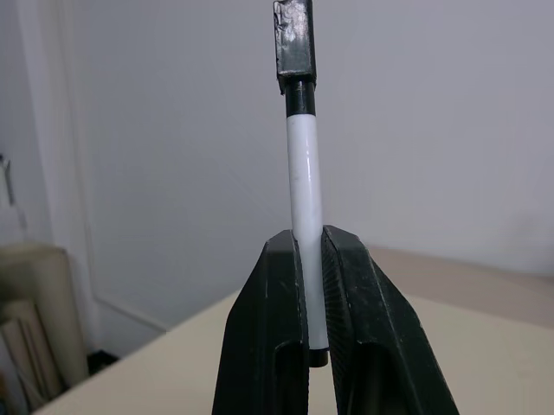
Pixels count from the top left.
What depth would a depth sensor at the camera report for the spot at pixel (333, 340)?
The distance from the camera to the spot at pixel (333, 340) is 2.7 inches.
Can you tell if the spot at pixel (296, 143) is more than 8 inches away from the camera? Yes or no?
No.
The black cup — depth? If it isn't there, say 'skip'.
skip
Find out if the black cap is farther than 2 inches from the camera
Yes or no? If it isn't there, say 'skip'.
Yes.
